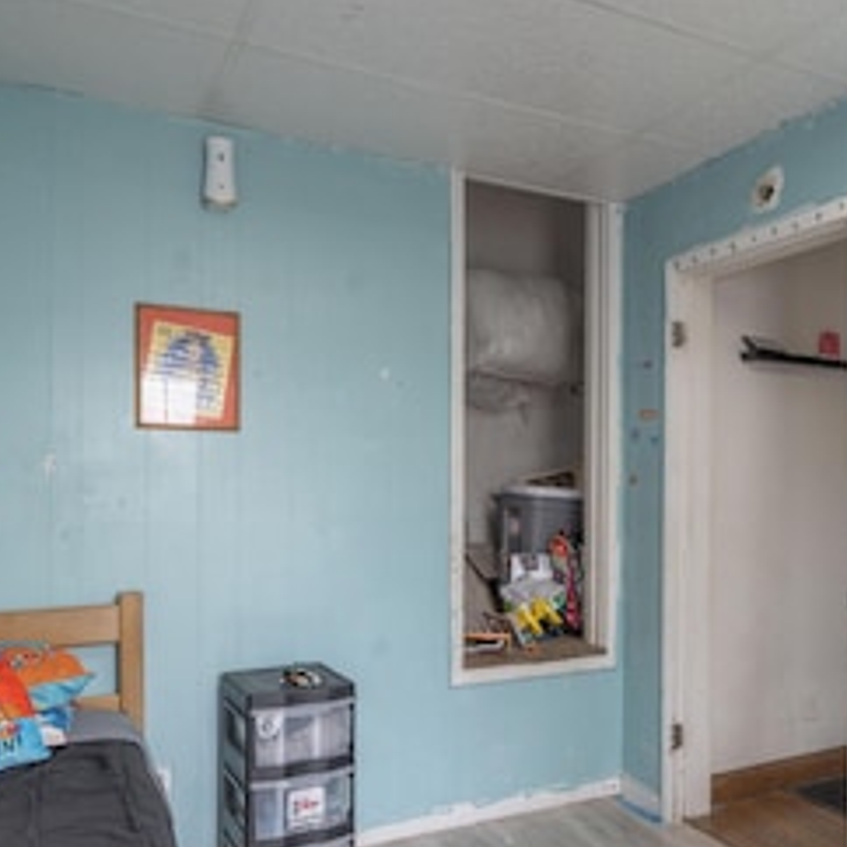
Taking depth into account, what's the distance between the door frame seen at (698, 498) and the pillow seen at (12, 656)? Roughly is fine.
195cm
Which is farther from the spot the photo was taken from, the pillow seen at (12, 656) or the door frame seen at (698, 498)?
the door frame
